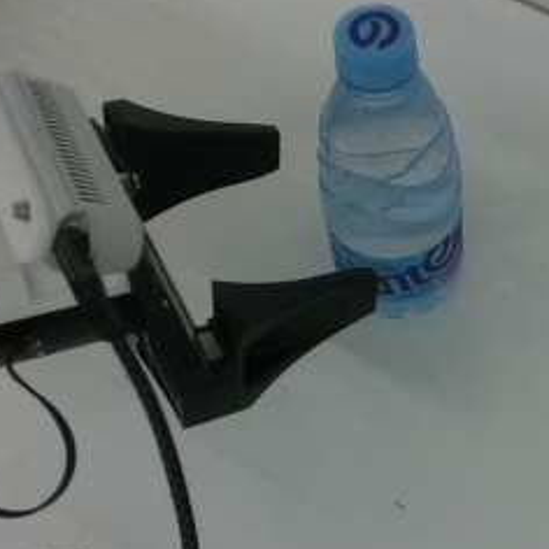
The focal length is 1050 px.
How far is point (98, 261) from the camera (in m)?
0.325
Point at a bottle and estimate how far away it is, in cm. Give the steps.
Pixel: (387, 145)
Edge pixels: (319, 161), (459, 161)
Apparent size = 459 - 319 = 140 px
True size ≈ 6.3 cm
Distance = focal length · true size / apparent size = 1050 · 6.3 / 140 = 47.2 cm
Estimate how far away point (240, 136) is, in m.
0.460
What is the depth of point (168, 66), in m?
0.605
